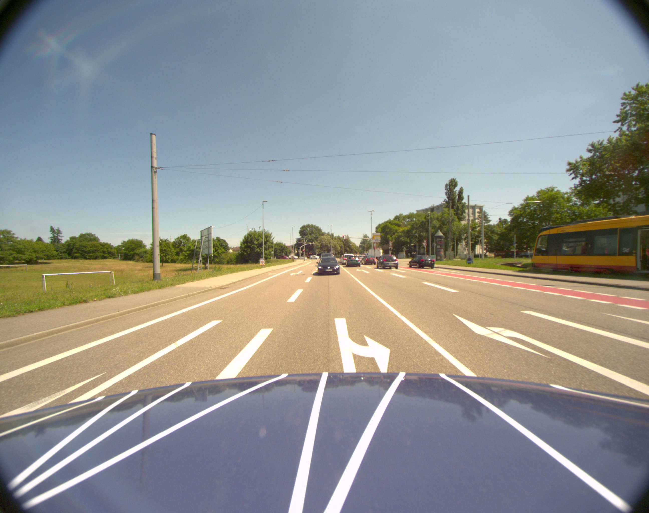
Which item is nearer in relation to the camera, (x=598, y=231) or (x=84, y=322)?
(x=84, y=322)

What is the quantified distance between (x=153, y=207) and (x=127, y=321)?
10.1 metres

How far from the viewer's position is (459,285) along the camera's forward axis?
11.0m

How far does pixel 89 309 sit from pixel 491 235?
83844 millimetres

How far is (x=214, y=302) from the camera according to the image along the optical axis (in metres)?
8.89

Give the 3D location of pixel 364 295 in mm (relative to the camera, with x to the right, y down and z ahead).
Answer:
(1562, 1479, 9292)

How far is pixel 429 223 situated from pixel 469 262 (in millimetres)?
58006

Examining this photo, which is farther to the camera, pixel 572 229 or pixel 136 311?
pixel 572 229

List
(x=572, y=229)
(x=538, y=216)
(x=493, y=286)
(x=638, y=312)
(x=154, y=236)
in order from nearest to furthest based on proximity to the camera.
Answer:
1. (x=638, y=312)
2. (x=493, y=286)
3. (x=154, y=236)
4. (x=572, y=229)
5. (x=538, y=216)

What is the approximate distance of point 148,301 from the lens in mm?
9194

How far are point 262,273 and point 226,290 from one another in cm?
888

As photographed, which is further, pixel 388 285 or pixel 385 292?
pixel 388 285

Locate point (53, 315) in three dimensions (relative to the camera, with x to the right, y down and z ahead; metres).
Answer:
(-8.31, 1.71, 6.95)

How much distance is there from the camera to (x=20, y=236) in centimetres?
7348

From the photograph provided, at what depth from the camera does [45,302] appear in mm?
8878

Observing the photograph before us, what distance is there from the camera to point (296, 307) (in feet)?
24.9

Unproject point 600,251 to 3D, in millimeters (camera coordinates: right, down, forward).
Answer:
(18138, -486, 15046)

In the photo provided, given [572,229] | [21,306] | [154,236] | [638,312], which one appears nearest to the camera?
[638,312]

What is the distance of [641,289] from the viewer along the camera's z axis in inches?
372

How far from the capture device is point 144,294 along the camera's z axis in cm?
1059

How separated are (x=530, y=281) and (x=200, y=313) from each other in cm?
1711

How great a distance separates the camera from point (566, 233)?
15.4 m

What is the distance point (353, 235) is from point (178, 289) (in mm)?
44268
